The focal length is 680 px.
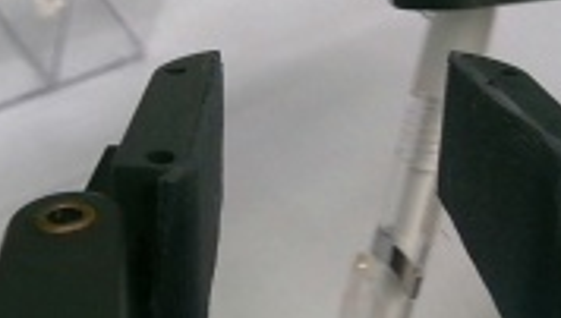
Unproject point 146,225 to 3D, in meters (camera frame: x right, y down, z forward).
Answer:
(-0.014, 0.007, 0.075)

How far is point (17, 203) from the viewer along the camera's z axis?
21.6 cm

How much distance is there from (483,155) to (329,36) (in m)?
0.24

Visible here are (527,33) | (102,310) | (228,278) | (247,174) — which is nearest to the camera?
(102,310)

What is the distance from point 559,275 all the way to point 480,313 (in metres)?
0.19

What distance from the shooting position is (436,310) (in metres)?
0.25

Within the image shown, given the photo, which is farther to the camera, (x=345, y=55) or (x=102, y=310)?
(x=345, y=55)

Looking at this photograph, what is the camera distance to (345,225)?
0.855 ft

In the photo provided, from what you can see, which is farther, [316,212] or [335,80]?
[335,80]

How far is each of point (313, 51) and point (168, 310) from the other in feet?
0.81

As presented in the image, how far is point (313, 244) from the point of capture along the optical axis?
250 millimetres

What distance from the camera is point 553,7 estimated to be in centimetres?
41.3

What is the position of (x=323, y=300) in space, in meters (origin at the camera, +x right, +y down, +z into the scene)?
(0.015, 0.048, 0.238)

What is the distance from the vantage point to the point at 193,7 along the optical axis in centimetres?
29.7

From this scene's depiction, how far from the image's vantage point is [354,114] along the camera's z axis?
0.976 feet

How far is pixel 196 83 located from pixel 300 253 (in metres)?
0.16

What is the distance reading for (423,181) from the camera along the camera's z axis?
12.9 centimetres

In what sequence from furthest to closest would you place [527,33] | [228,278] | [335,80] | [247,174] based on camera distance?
[527,33]
[335,80]
[247,174]
[228,278]

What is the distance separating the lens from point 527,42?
379mm

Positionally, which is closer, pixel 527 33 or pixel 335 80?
pixel 335 80

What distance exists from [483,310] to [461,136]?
0.18 meters

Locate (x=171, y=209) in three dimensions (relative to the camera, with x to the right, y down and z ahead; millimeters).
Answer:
(-12, 5, 74)

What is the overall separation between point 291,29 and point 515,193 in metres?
0.24
